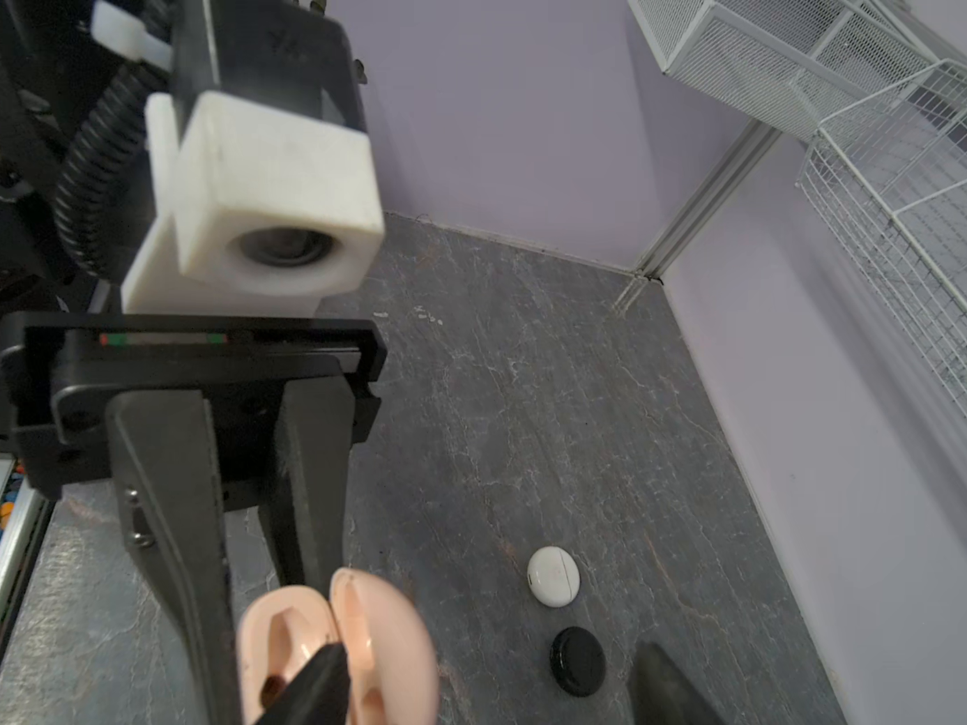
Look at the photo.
### Which side of the photo is the pale pink charging case at 293,622 not on, left or right?
right

### To lose sight of the pale pink charging case at 293,622 as quickly as possible by panning, which way should the camera go, right or left?
right

### From the wrist camera's view, which side of the white puck at 553,570 faces away from the gripper: left or right?
right

